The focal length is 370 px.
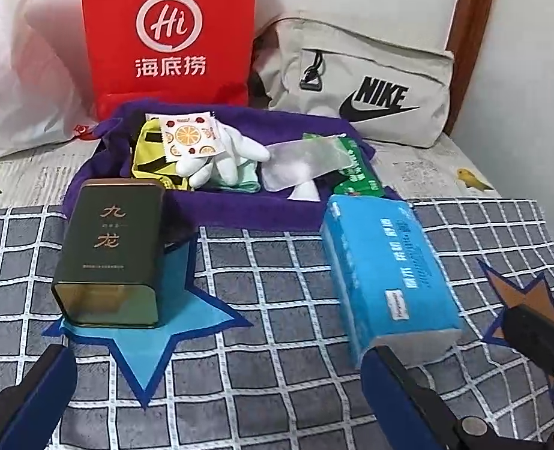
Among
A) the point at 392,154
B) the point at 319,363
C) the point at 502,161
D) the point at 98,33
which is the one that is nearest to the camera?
the point at 319,363

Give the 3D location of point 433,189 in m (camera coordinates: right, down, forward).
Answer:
(0.230, -0.053, 0.504)

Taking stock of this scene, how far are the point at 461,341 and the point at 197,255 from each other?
0.27 metres

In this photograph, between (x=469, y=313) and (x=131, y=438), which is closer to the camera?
(x=131, y=438)

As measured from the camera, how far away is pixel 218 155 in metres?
0.39

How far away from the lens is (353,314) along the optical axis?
28.9 cm

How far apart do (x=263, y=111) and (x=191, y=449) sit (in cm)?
43.2

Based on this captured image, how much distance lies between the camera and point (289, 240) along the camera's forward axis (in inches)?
14.71

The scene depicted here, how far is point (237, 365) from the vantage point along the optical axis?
10.47 inches

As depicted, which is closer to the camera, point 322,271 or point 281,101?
point 322,271

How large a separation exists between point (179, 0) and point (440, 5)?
0.56 meters

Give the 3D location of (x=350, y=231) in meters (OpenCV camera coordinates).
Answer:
(0.065, 0.006, 0.319)

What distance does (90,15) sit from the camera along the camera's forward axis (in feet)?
1.23

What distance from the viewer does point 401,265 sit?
295 mm

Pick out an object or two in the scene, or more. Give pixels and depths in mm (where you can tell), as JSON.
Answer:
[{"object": "blue tissue pack", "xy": [391, 273], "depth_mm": 287}, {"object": "clear bag", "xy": [298, 160]}, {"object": "yellow pouch", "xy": [147, 160], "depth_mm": 372}, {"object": "green wipes pack", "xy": [356, 177], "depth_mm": 422}, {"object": "red paper bag", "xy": [168, 28], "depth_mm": 415}, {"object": "dark green tin", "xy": [111, 255], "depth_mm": 247}]

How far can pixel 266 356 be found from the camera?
0.28 m

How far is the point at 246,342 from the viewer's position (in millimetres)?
282

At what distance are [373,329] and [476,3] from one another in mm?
737
